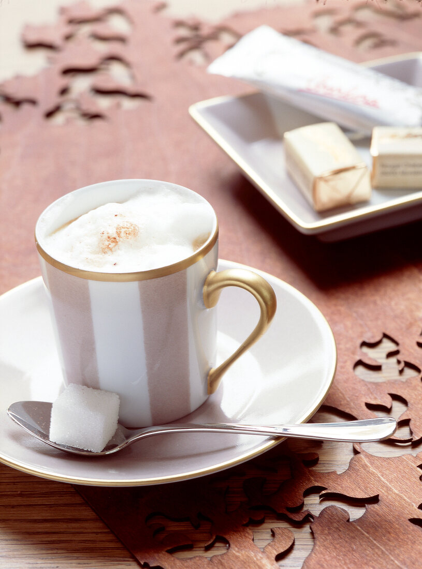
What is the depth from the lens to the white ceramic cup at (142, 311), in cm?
53.9
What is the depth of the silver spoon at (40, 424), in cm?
53.0
